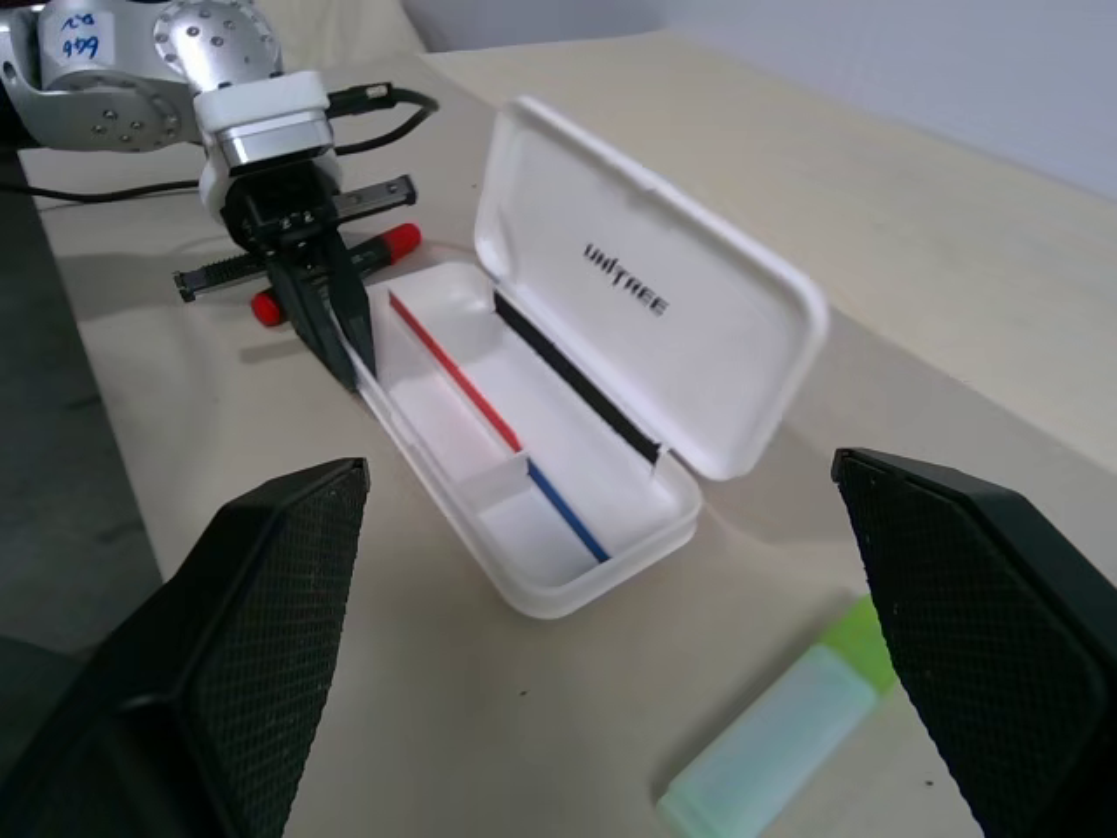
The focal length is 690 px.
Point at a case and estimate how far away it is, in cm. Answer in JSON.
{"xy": [630, 341], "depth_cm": 29.8}
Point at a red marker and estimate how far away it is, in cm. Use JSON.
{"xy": [381, 252], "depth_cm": 38.0}
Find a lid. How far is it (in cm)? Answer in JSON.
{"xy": [681, 315], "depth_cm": 27.4}
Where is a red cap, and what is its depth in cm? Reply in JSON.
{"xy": [266, 306], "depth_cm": 33.6}
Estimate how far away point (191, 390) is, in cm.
30.6
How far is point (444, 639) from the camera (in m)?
0.232
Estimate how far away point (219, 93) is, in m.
0.269
